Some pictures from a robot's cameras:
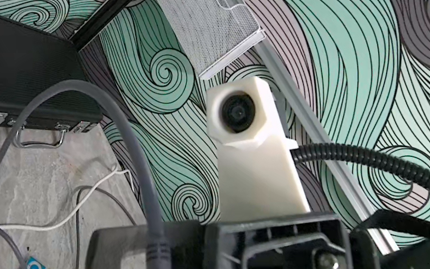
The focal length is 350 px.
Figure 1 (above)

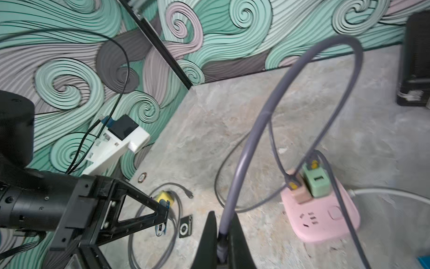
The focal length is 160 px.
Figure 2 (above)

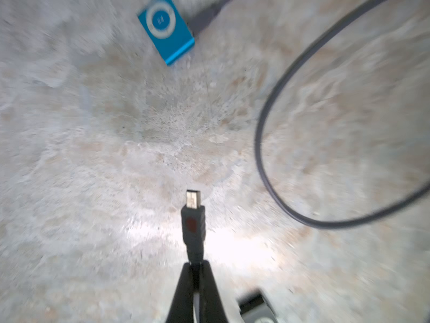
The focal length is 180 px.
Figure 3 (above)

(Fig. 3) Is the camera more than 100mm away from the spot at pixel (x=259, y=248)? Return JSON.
{"value": true}
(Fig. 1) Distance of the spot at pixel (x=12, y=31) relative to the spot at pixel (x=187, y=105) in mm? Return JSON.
{"value_mm": 401}
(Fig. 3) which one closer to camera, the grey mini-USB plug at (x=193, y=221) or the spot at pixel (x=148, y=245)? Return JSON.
{"value": "grey mini-USB plug at (x=193, y=221)"}
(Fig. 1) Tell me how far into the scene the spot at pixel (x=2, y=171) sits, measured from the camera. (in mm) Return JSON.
{"value_mm": 533}
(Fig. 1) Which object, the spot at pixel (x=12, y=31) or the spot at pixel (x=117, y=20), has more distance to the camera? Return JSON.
{"value": "spot at pixel (x=117, y=20)"}
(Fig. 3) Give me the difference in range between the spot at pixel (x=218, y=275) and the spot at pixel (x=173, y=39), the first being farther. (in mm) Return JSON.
{"value_mm": 47}
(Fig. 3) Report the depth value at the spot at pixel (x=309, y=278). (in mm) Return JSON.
{"value_mm": 200}
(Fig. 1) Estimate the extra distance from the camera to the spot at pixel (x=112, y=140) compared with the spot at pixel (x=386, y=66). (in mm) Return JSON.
{"value_mm": 157}
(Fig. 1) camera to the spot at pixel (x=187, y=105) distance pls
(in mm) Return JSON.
{"value_mm": 832}
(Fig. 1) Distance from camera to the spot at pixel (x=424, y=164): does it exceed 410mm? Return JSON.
{"value": true}
